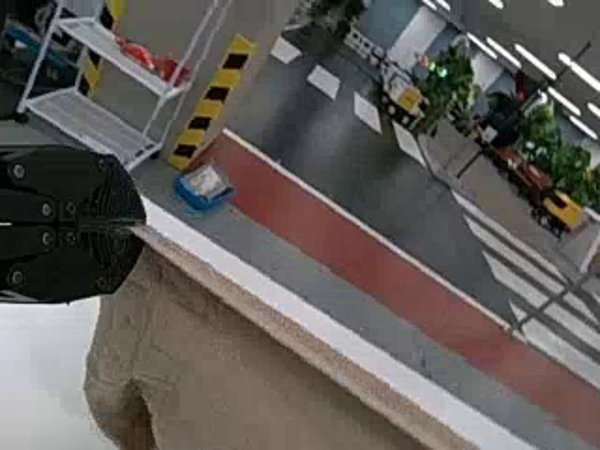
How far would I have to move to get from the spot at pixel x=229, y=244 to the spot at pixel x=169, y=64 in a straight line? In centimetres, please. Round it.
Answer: approx 92 centimetres
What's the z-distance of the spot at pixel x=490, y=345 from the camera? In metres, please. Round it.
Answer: It's about 2.98 metres away.
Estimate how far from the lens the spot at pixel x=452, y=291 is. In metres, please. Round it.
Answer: 3.39 metres or so.
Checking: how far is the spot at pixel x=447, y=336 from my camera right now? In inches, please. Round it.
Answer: Approximately 108 inches.
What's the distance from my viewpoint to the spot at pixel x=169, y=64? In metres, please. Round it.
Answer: Roughly 1.88 metres from the viewpoint.
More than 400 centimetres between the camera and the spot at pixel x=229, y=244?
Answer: No.
